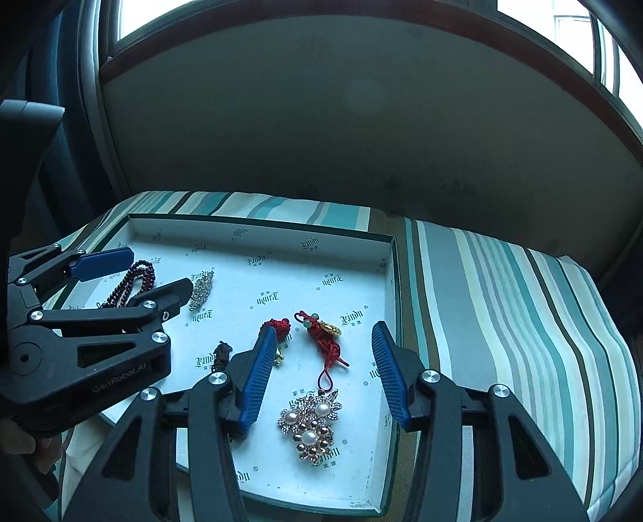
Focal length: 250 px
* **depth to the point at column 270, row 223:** 22.1 centimetres.
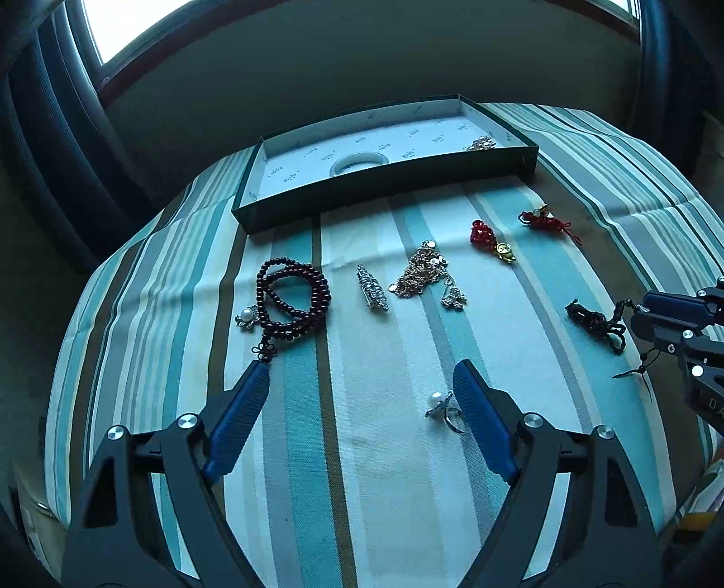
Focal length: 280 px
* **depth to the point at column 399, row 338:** 16.9 centimetres.
